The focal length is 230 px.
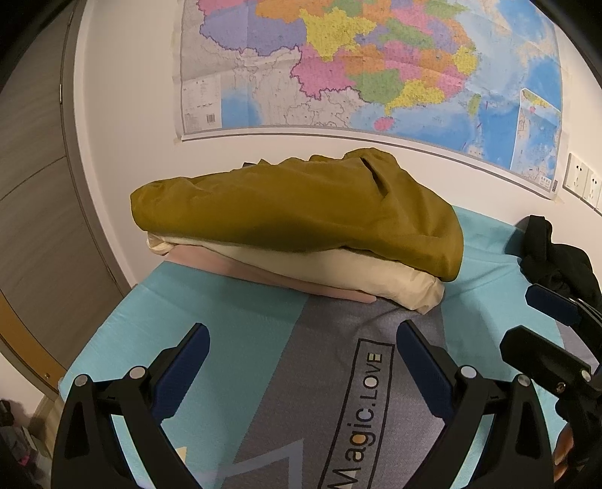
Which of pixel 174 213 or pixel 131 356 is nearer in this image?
pixel 131 356

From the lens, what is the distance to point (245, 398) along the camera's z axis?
0.165 metres

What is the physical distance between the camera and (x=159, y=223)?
27.7 cm

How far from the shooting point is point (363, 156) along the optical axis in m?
0.325

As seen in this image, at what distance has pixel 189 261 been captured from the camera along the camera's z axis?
0.301 meters

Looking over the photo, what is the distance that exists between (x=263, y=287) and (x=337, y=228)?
0.114 meters

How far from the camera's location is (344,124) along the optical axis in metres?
0.390

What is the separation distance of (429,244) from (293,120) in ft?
1.208

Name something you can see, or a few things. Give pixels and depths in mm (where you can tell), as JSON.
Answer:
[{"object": "crumpled black garment", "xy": [557, 256]}, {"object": "folded cream garment", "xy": [339, 271], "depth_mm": 235}, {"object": "bed cover", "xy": [226, 301], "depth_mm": 253}, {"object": "folded mustard garment", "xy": [301, 214], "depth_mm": 230}, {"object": "big map", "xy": [376, 68], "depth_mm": 298}]

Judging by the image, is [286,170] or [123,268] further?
[123,268]

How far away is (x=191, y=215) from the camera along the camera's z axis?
0.863 feet

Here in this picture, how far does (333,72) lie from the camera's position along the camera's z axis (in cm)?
32.8

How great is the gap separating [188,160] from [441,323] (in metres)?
0.680

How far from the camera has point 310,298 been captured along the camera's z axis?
0.848 feet

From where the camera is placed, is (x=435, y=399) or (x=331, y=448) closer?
(x=435, y=399)

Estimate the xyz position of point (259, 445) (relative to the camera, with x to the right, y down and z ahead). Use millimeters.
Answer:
(-32, 143, 132)

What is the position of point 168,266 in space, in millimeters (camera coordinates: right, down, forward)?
(-197, 12, 302)

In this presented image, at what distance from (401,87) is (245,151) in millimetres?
369
